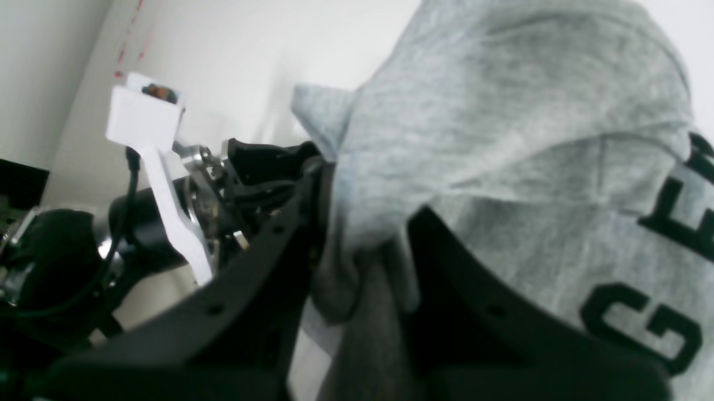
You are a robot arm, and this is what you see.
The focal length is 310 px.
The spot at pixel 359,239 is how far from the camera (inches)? 3.6
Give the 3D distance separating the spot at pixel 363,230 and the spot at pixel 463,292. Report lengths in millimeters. 37
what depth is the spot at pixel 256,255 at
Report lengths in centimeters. 7.4
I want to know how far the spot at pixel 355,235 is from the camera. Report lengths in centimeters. 9.2
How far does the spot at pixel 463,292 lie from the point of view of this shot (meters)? 0.063
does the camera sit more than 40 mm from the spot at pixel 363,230 yep
